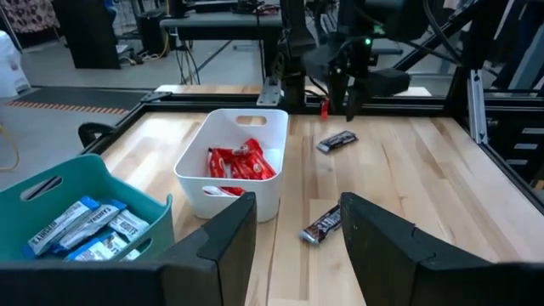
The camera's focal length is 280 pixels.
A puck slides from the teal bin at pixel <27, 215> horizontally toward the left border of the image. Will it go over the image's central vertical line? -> no
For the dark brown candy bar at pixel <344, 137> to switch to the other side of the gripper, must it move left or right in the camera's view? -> left
